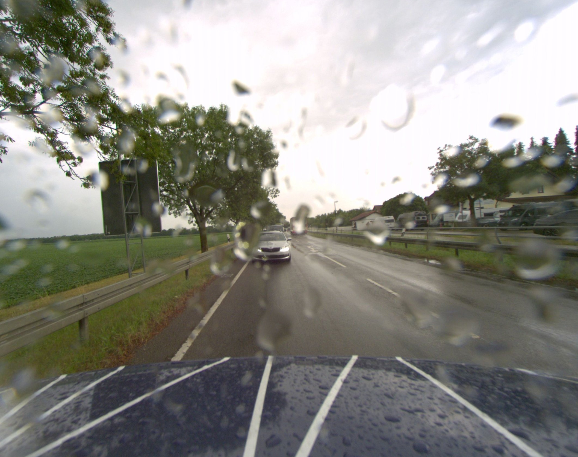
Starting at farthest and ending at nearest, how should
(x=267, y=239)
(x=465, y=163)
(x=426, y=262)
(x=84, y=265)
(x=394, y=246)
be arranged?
(x=465, y=163) → (x=84, y=265) → (x=394, y=246) → (x=267, y=239) → (x=426, y=262)

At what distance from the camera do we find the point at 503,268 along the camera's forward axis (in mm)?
8626

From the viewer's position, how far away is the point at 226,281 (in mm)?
7764

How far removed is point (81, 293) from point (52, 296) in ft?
7.63

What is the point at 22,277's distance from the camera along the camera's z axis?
55.6 ft

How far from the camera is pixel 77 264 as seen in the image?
2298 centimetres

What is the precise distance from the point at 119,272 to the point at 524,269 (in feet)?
73.4

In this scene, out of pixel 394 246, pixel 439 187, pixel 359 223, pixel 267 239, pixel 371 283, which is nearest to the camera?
pixel 371 283

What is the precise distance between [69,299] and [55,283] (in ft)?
20.8

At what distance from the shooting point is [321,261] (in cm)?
1177

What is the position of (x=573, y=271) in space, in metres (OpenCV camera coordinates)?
(7.95, 1.20, 7.61)

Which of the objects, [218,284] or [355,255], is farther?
[355,255]

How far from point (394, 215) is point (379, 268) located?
43489mm

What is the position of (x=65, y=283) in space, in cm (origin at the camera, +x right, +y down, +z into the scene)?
(-1345, 329, 1391)

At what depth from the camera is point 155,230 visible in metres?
7.90

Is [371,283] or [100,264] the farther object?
[100,264]

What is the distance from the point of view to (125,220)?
309 inches

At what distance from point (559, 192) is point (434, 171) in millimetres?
24512

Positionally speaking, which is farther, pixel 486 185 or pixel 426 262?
pixel 486 185

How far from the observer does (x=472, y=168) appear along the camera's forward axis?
2661 centimetres

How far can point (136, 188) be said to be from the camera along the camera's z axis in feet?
25.6

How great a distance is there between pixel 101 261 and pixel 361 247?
2624 cm

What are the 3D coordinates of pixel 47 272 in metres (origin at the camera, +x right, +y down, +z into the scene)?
(-20.56, 3.68, 19.53)
